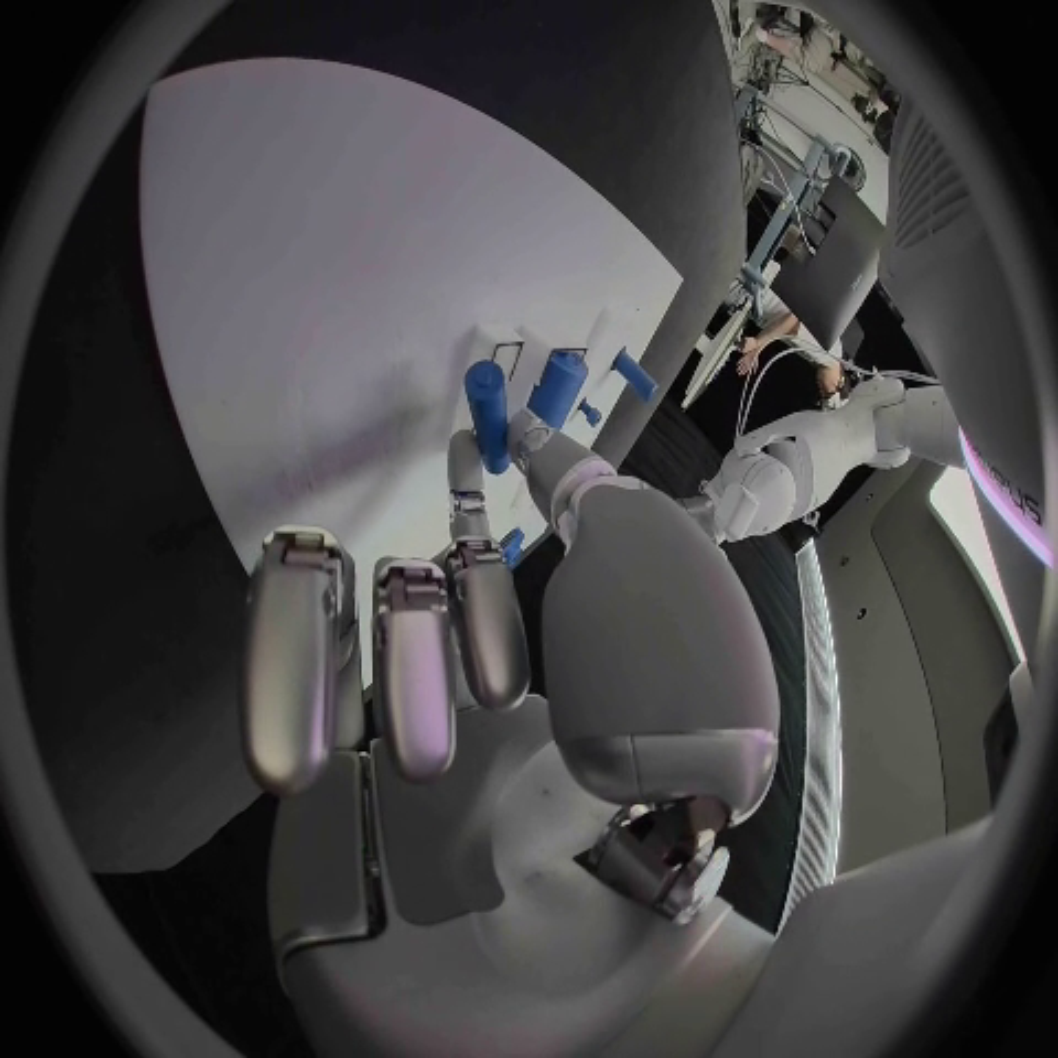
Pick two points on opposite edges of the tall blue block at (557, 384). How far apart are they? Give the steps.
Actual size ≈ 2.2 cm
Edge pixels: (543, 377), (579, 395)
Apparent size = sqrt((579 - 543)^2 + (395 - 377)^2) = 40 px
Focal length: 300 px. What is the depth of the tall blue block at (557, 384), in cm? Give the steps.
Distance = focal length * actual size / apparent size = 300 * 2.2 / 40 = 16.5 cm
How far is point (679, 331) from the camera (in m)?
0.396
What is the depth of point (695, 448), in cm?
196.2
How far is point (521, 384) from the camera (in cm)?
14.9
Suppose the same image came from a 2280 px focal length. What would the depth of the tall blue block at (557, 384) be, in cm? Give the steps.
Distance = focal length * actual size / apparent size = 2280 * 2.2 / 40 = 125.4 cm
